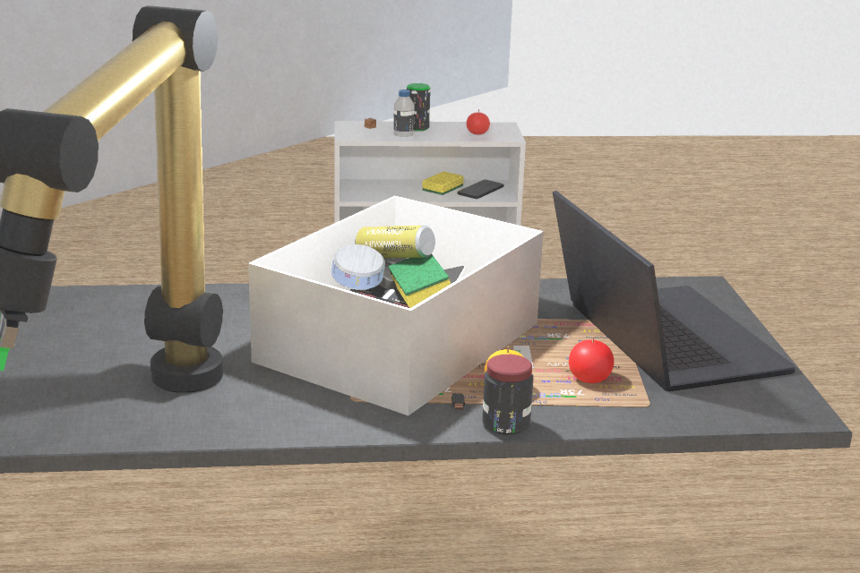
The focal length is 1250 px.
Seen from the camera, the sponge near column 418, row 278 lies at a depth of 2.0 meters.
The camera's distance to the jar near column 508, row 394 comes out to 1.8 meters.
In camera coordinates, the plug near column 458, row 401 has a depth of 1.9 meters.
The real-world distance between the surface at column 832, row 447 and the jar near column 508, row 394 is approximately 0.5 meters.
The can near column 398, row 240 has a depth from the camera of 2.0 meters.
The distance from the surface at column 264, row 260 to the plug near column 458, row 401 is 0.4 meters.
